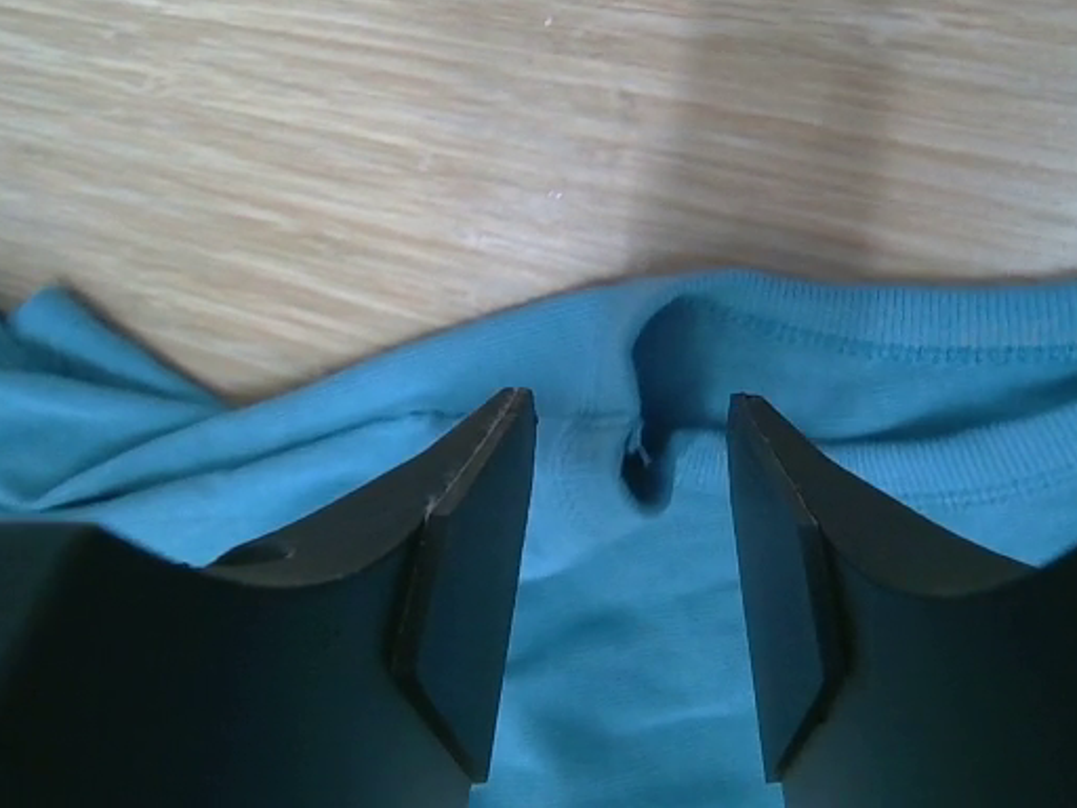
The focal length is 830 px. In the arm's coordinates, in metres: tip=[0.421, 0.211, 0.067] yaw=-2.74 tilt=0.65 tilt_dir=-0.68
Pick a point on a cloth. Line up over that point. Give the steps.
Cloth: pixel (1042, 417)
Going straight down, the gripper lands at: (688, 329)
Offset right in the picture ≈ 0.075 m
Offset up in the picture ≈ -0.010 m
Picture right, in the arm's axes = (cos(yaw), sin(yaw)) = (cos(-2.74), sin(-2.74)) = (-0.920, -0.391)
Picture up, in the arm's axes = (-sin(yaw), cos(yaw)) = (0.391, -0.920)
Move = offset right × picture right + offset up × picture up = 0.075 × (-0.920, -0.391) + (-0.010) × (0.391, -0.920) = (-0.073, -0.020) m
Goal = tip + move = (0.421, 0.211) + (-0.073, -0.020) = (0.348, 0.191) m
Length of the move = √((-0.073)² + (-0.020)²) = 0.076 m
Lined up before moving (within 0.02 m)? 0.076 ≥ 0.02, so no
